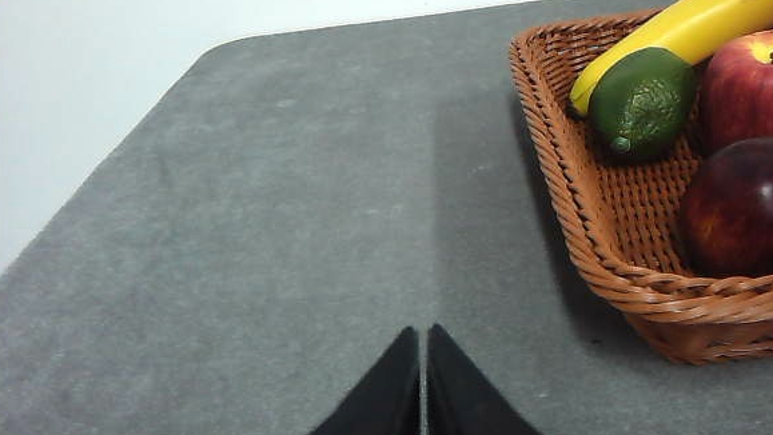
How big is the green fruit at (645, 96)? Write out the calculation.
Actual span ≈ 6.9 cm
Opposite edges: (611, 152), (672, 53)
Span in pixels = √((672 - 611)² + (152 - 53)²) = 116 px
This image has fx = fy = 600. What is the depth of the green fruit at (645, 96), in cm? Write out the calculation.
Distance = focal length · actual span / span in pixels = 600 · 6.9 / 116 = 35.7 cm
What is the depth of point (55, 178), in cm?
81.4
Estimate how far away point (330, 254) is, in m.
0.343
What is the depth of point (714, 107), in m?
0.321
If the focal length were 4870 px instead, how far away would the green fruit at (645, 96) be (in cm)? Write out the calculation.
Distance = focal length · actual span / span in pixels = 4870 · 6.9 / 116 = 289.7 cm
